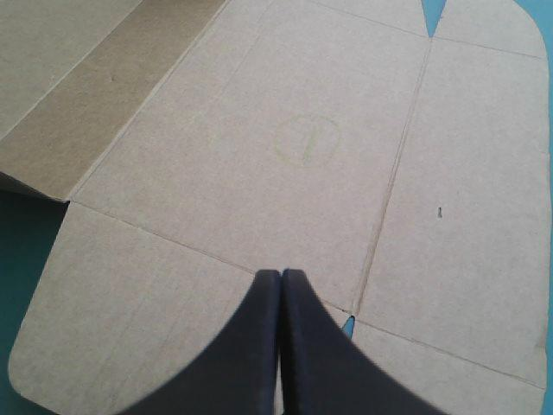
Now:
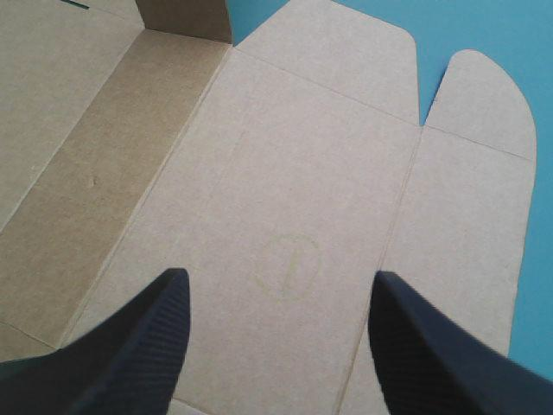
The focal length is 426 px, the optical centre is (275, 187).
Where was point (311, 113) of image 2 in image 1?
[323, 27]
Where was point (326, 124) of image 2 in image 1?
[338, 35]
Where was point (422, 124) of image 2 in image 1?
[431, 36]
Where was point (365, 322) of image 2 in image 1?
[392, 187]
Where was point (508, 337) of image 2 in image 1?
[547, 195]
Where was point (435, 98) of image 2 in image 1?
[442, 16]
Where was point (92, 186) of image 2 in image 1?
[110, 80]
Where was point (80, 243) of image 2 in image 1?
[95, 122]
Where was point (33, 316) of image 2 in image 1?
[42, 179]
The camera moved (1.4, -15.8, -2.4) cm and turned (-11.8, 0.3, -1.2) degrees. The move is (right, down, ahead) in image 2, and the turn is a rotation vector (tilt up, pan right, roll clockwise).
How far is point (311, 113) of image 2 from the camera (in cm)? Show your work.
Match in image 1: (323, 27)
Lens distortion: small
With the camera's turn undone = (323, 27) rotated by (11.8, -0.3, 1.2) degrees = (330, -82)
Disparity in y = -82 − 113 = -195 px
Pixels from centre = -82 − 187 = -269 px
Depth = (focal length × move down − pixels from centre × move ahead) / disparity = (426 × (-15.8) − (-269) × (-2.4)) / (-195) = (-6730.8 − 645.6) / (-195) = -7376.4 / (-195) = 37.8 cm
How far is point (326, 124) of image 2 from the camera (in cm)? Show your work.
Match in image 1: (338, 35)
Lens distortion: small
With the camera's turn undone = (338, 35) rotated by (11.8, -0.3, 1.2) degrees = (347, -72)
Disparity in y = -72 − 124 = -196 px
Pixels from centre = -72 − 187 = -259 px
Depth = (focal length × move down − pixels from centre × move ahead) / disparity = (426 × (-15.8) − (-259) × (-2.4)) / (-196) = (-6730.8 − 621.6) / (-196) = -7352.4 / (-196) = 37.5 cm
